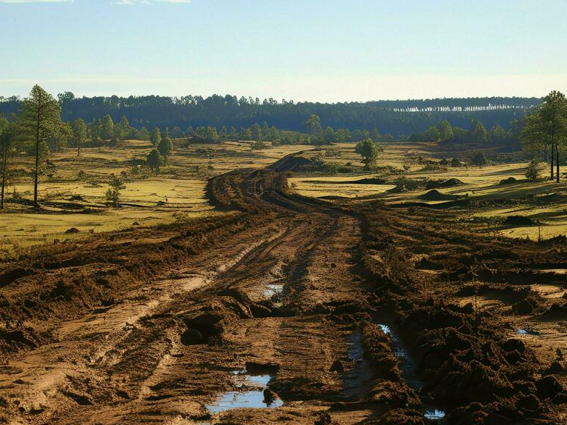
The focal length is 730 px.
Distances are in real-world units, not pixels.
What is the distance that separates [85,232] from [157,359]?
2576 centimetres

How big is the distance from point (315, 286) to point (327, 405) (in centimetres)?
1166

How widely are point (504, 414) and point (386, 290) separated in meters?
11.2

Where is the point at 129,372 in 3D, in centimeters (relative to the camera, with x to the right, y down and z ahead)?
(-283, 294, 1309)

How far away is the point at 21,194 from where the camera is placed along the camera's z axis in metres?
66.9

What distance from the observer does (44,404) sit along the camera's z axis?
35.5 ft

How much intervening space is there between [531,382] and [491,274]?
13.0 m

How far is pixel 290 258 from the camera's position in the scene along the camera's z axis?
3040 cm

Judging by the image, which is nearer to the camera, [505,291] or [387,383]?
[387,383]

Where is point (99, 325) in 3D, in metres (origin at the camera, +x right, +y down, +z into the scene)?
(-4.30, 2.65, 16.63)

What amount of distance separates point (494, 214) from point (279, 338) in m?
37.3

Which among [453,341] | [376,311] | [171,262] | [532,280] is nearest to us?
[453,341]

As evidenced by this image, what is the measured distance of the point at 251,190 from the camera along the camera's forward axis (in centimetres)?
7968

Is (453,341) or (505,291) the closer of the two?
(453,341)

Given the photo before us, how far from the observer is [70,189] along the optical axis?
247 feet

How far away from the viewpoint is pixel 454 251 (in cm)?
3119

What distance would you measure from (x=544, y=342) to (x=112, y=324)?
30.8 ft

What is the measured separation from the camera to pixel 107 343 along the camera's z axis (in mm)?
14978

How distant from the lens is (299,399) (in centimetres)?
1207

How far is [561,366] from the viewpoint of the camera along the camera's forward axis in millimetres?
13446

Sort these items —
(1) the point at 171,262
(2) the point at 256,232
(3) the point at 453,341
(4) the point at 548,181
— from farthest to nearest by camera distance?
(4) the point at 548,181, (2) the point at 256,232, (1) the point at 171,262, (3) the point at 453,341

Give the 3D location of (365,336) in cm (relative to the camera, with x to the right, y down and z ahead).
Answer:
(178, 273, 1628)

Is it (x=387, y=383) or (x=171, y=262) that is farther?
(x=171, y=262)
